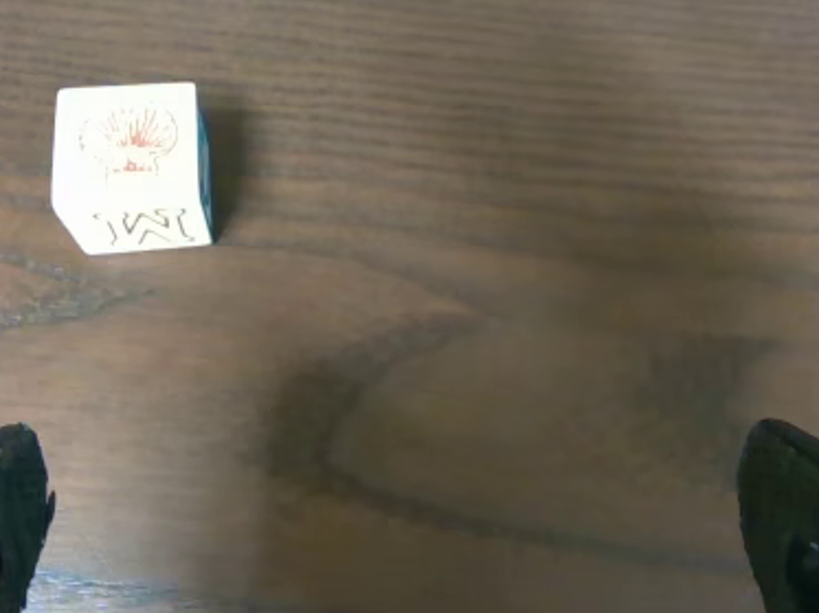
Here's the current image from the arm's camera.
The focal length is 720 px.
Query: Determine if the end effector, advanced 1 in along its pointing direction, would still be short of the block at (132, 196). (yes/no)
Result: yes
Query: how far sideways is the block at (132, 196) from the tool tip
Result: Looks like 5.3 cm to the left.
